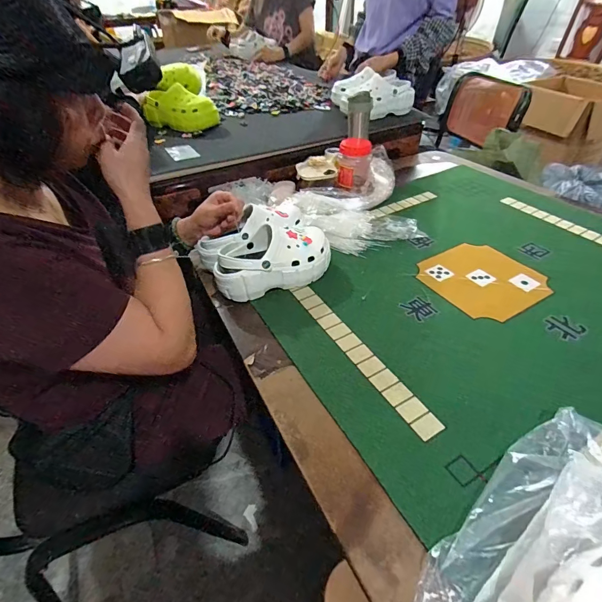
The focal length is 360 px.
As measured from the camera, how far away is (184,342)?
1.723 ft

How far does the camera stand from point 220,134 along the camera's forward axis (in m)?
1.09

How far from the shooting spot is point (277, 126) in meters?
1.15

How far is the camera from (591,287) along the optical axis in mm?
677

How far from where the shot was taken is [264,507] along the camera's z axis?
100.4cm

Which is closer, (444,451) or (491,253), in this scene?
(444,451)

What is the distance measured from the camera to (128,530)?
951mm

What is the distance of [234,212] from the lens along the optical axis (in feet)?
2.22

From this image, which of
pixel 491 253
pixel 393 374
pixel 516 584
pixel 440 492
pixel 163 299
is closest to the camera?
pixel 516 584

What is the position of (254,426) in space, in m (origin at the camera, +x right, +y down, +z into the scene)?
(-0.145, 0.396, 1.134)

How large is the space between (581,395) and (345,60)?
4.642 feet

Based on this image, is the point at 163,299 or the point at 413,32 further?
the point at 413,32

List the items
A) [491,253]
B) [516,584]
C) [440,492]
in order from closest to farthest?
[516,584]
[440,492]
[491,253]

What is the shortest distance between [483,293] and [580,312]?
158mm

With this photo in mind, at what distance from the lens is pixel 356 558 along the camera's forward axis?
39.2 centimetres

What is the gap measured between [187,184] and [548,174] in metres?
1.58

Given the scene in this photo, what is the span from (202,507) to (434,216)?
3.298ft

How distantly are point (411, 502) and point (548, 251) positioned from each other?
2.044ft

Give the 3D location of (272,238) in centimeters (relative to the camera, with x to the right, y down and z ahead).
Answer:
(-5.3, -11.8, 68.0)

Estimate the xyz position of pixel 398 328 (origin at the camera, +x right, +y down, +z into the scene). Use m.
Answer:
(0.171, 0.048, 0.632)

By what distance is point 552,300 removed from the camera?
66.2 cm

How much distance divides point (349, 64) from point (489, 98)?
125.5 cm

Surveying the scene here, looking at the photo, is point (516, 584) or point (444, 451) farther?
point (444, 451)
